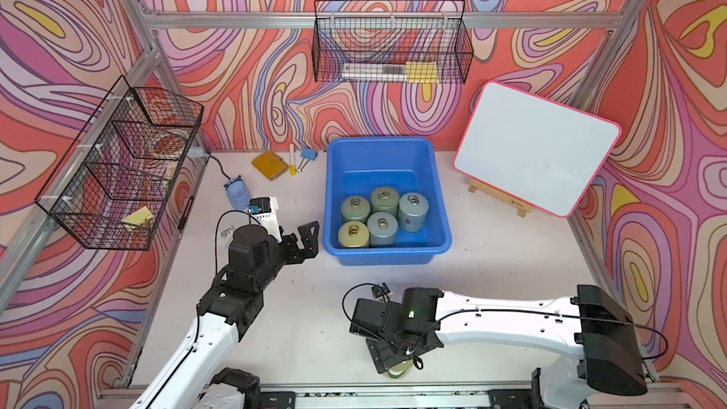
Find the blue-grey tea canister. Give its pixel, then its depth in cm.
(382, 227), 92.7 cm
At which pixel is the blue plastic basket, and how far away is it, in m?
(354, 166), 1.148 m
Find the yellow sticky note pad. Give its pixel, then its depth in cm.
(271, 166), 117.5 cm
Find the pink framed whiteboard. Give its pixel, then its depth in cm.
(545, 163), 97.4 cm
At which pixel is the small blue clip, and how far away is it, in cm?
(307, 153), 121.4 cm
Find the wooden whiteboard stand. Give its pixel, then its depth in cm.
(474, 185), 108.0 cm
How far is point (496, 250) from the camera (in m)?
0.991
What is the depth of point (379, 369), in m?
0.674
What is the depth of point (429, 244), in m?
0.989
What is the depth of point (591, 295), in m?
0.454
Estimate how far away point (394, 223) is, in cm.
94.1
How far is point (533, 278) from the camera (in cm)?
93.0
